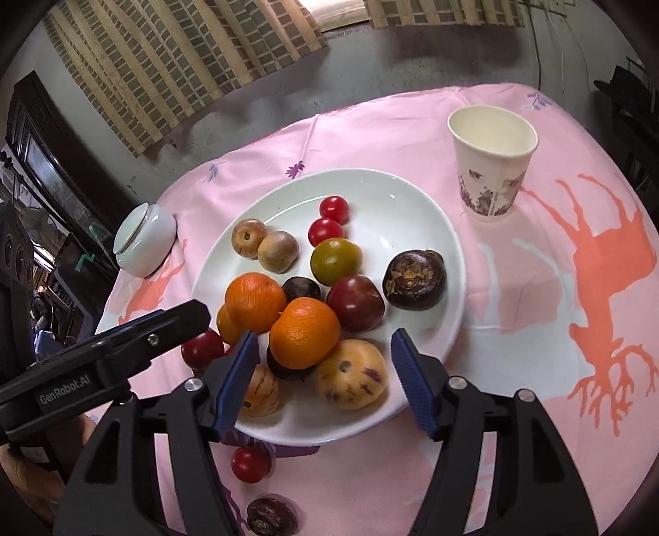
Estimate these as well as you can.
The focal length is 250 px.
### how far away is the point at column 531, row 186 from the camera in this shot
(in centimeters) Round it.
About 18 centimeters.

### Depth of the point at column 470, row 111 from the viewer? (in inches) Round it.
About 6 inches.

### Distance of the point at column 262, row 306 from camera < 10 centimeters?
Nope.

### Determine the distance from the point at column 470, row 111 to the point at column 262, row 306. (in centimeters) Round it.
About 23 centimeters.

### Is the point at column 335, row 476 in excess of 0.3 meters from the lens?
Nope.

